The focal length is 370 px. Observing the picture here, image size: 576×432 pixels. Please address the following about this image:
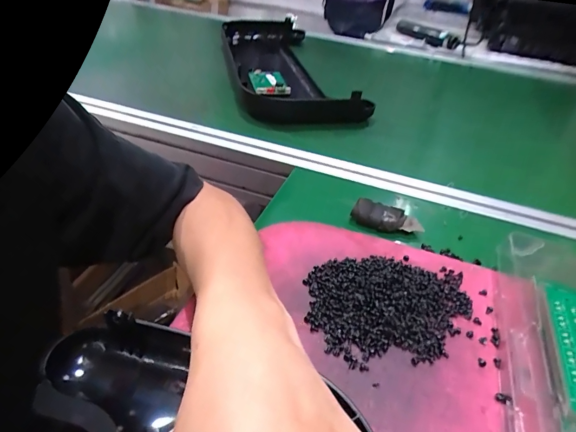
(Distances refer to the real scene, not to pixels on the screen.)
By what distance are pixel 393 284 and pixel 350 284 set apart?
36 millimetres

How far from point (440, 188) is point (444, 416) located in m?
0.29

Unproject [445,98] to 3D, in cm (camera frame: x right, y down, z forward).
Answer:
(28.5, -21.2, 67.9)

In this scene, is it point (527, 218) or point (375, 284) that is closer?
point (375, 284)

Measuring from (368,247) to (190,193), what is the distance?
0.17 metres

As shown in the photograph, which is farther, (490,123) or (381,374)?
(490,123)

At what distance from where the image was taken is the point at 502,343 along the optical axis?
0.28 m

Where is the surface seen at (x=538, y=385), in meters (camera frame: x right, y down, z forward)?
(0.170, 0.115, 0.255)

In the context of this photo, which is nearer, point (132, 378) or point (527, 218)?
point (132, 378)

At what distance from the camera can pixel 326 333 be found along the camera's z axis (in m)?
0.28

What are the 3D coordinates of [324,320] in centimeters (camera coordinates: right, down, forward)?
(2.8, 8.0, 28.7)

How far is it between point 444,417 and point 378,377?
0.05 m

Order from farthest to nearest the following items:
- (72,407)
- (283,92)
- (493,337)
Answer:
(283,92), (493,337), (72,407)

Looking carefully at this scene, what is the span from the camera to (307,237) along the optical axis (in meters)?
0.37

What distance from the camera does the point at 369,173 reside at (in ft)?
1.60

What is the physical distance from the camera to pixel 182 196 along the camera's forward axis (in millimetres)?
320

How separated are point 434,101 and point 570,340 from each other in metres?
0.53

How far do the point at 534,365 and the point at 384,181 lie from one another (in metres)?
0.26

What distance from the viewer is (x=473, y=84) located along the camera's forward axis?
553 mm

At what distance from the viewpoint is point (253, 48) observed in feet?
3.08

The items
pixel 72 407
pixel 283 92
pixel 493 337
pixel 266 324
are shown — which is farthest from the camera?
pixel 283 92

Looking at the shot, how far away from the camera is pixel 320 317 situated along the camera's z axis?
28.9 cm

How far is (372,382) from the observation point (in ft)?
0.84
